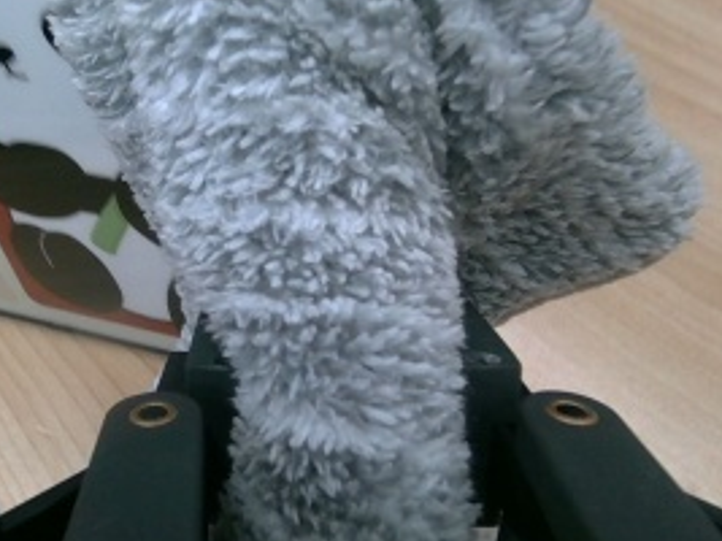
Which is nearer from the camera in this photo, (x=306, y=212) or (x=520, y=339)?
(x=306, y=212)

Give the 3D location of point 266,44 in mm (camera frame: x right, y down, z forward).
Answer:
(-11, -27, 70)

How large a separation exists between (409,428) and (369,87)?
42mm

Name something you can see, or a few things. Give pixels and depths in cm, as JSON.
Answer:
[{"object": "cloth", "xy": [344, 266], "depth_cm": 7.2}]

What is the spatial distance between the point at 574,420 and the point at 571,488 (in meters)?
0.01

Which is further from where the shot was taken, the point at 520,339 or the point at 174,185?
the point at 520,339

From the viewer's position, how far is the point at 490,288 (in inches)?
4.14

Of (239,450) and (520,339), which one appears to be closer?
(239,450)

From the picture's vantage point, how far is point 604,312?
0.675ft

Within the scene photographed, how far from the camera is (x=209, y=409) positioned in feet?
0.26

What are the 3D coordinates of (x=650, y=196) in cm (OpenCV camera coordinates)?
(4.1, -1.1, 9.2)

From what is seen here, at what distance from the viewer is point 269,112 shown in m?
0.07

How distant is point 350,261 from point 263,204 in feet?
0.04

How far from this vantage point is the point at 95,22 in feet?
0.24

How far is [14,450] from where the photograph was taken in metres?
0.20

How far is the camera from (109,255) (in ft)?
0.56

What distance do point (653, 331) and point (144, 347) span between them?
6.91 inches

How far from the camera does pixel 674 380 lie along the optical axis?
0.642 ft
